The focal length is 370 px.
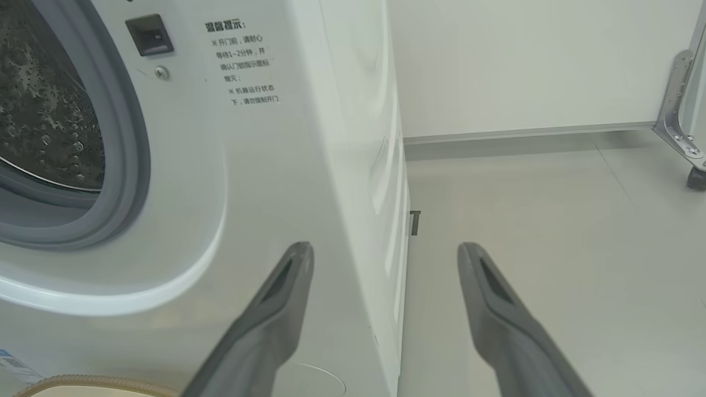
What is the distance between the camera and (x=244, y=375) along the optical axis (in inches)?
2.69

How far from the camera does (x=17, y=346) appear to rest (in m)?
0.475

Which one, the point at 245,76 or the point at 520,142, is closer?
the point at 245,76

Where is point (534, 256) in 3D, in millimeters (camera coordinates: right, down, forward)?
(342, 106, 669)

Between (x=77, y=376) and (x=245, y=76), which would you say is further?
(x=77, y=376)

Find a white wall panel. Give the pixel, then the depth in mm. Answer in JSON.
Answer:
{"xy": [529, 40], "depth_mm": 792}

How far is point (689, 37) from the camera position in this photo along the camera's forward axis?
73.2 centimetres

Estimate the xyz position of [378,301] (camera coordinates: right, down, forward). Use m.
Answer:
(0.027, 0.109, 0.385)

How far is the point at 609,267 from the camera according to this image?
613 millimetres

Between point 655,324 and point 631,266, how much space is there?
0.126 meters

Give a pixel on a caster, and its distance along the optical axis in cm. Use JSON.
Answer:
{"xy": [695, 171], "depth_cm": 72.3}

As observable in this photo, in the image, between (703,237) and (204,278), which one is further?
(703,237)

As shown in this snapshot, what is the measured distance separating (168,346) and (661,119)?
42.15 inches

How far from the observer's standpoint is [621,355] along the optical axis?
0.478 meters

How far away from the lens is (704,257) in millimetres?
588

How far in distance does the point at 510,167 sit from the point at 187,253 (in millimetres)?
821

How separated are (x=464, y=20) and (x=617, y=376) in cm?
70.7

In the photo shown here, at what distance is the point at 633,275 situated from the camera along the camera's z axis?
1.932 feet

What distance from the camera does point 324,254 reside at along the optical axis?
1.004ft
